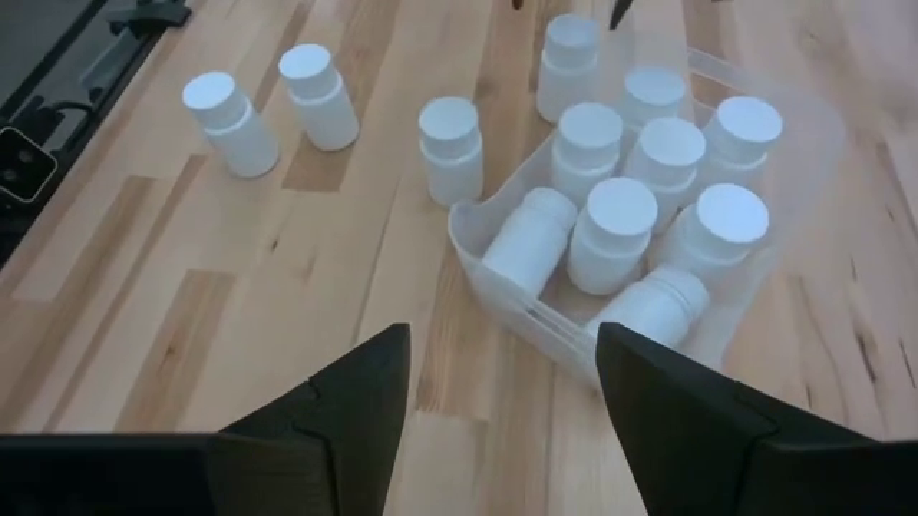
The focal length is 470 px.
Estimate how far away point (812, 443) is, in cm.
5.5
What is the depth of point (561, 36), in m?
0.31
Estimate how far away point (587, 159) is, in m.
0.26
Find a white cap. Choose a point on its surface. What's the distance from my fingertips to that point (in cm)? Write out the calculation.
Where the fingertips would meet: at (506, 340), depth ≈ 10.9 cm
White cap: at (215, 99), depth ≈ 30.3 cm
Forward = object depth − fingertip depth = 30.3 − 10.9 = 19.4 cm
Right of the fingertips ≈ -17.1 cm
Down from the fingertips ≈ -12.4 cm
Straight-line distance = √(forward² + right² + down²) = √(19.4² + (-17.1)² + (-12.4)²) = 28.7 cm
